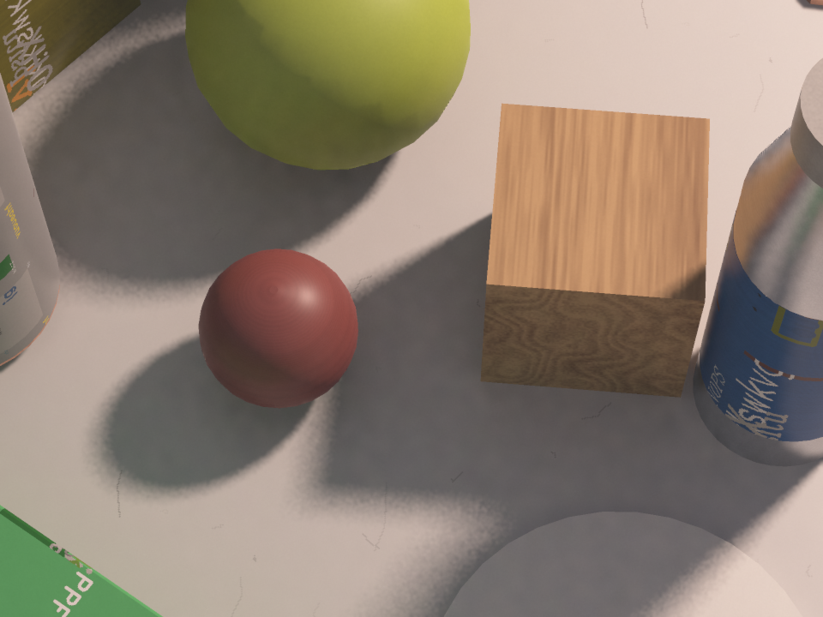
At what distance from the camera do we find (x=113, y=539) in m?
0.512

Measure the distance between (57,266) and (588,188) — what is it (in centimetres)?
14.2

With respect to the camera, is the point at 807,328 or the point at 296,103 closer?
the point at 807,328

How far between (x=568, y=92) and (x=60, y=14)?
14.1cm

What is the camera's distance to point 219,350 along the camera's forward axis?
1.655 ft

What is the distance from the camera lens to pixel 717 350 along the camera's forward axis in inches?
19.52

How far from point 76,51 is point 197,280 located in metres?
0.080

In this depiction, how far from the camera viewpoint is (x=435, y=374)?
534 millimetres

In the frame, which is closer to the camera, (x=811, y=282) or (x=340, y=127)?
(x=811, y=282)

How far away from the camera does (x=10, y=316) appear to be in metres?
0.516

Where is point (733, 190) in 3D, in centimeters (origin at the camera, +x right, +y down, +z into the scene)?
(8.7, -3.2, 56.0)

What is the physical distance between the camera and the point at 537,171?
1.649ft

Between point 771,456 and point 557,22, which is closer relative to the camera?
point 771,456

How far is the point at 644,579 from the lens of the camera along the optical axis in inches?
19.79

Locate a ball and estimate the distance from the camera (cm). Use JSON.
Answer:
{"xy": [278, 328], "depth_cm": 49.8}

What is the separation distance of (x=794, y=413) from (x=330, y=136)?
0.440ft

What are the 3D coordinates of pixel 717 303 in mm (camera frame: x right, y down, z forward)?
(72, -1, 489)

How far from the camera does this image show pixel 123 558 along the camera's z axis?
51.0 centimetres
